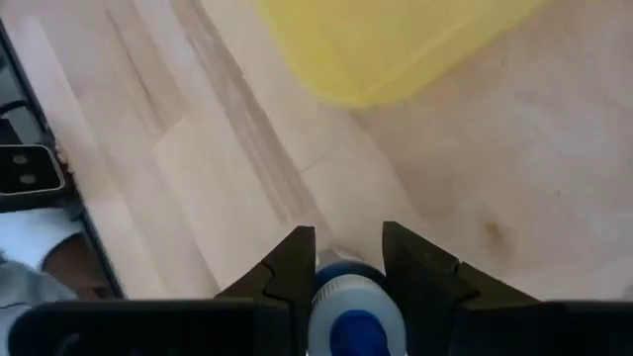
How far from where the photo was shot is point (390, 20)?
0.16m

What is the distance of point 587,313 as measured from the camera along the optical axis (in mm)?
34

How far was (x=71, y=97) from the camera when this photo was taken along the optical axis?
10.36 inches

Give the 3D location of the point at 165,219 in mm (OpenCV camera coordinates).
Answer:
(-110, 29, 232)

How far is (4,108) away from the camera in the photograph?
282mm

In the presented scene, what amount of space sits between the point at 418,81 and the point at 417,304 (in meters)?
0.12

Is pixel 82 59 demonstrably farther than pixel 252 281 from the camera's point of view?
Yes

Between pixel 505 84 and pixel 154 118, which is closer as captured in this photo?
pixel 505 84

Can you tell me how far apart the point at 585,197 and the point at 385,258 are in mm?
104

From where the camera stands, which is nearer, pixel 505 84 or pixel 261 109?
pixel 505 84

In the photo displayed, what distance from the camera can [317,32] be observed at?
180 millimetres

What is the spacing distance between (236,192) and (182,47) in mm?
106

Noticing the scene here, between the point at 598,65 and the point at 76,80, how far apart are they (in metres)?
0.34

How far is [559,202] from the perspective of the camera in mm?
141

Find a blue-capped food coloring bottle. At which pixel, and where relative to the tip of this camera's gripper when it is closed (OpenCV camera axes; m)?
(353, 315), offset (-0.003, 0.012, -0.038)

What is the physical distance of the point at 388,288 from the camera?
0.10 meters

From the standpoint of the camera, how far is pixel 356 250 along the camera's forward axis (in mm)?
178

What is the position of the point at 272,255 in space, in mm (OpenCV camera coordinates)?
(-11, 18, 78)
